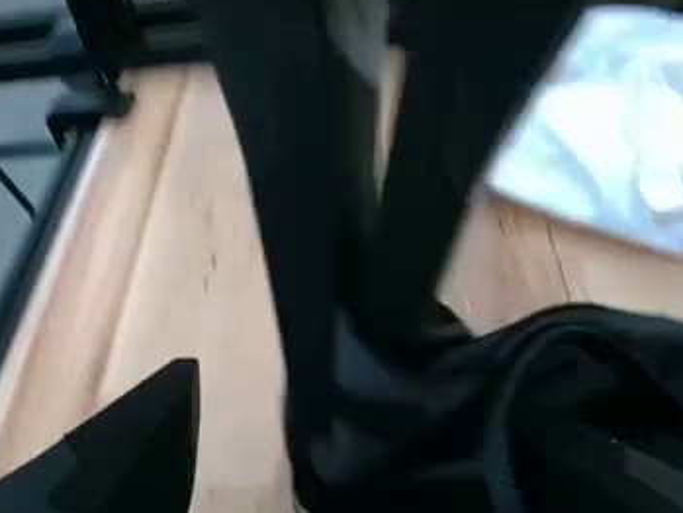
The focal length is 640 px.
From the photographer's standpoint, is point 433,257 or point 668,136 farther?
point 668,136

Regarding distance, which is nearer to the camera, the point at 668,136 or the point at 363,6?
the point at 363,6

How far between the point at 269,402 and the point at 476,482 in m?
0.184

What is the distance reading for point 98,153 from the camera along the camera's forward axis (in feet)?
1.285

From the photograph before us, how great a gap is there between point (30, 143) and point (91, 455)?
5.470ft

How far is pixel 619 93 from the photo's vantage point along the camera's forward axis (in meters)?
0.339

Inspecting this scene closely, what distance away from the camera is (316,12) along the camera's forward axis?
0.237 ft

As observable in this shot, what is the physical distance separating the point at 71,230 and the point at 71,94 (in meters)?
0.133

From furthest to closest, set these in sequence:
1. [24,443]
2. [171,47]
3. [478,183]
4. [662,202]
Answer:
[171,47]
[662,202]
[24,443]
[478,183]

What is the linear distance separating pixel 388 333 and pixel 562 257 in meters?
0.248

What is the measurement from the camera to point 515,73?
2.76 inches

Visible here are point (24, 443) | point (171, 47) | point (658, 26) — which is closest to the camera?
point (24, 443)

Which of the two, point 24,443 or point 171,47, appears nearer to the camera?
point 24,443

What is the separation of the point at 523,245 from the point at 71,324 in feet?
0.737

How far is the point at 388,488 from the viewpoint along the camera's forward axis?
9.1cm

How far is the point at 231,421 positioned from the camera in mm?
261

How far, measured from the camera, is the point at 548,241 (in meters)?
0.318

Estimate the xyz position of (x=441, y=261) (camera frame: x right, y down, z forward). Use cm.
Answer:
(1.2, 0.1, 7.9)

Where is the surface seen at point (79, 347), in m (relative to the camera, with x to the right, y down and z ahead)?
(-0.127, 0.044, 0.290)

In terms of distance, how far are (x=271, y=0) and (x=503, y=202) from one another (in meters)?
0.280

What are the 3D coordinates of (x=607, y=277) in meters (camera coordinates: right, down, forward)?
(0.119, 0.010, 0.302)

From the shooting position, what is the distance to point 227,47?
7.6cm

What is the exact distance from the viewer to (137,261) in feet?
1.070
